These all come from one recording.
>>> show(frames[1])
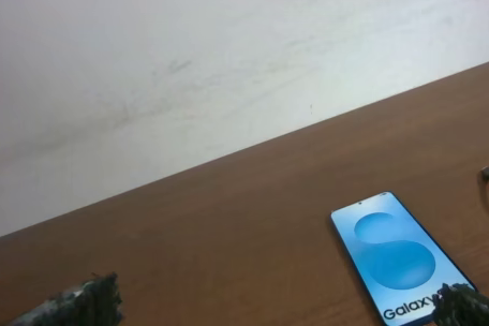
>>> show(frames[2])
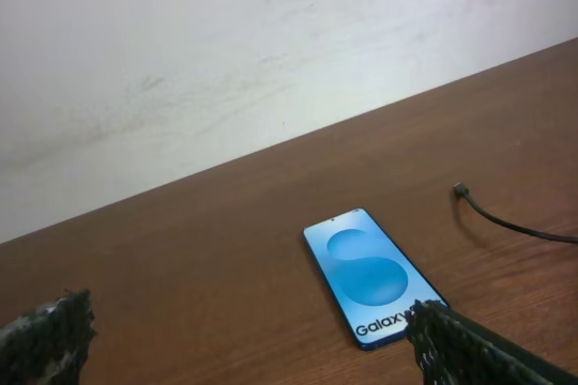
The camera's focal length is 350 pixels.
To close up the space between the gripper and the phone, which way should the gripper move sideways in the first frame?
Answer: right
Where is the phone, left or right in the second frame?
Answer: right
